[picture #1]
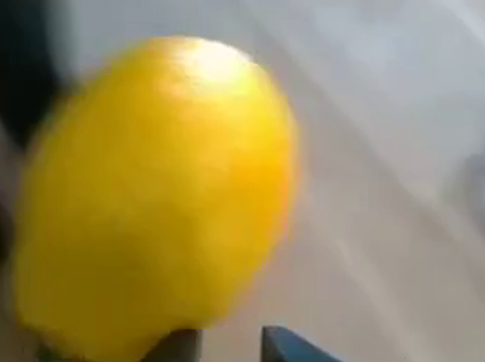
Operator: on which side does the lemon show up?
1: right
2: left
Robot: 2
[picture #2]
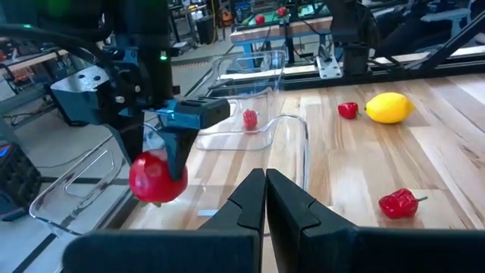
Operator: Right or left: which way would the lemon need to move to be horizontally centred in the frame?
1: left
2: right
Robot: 1
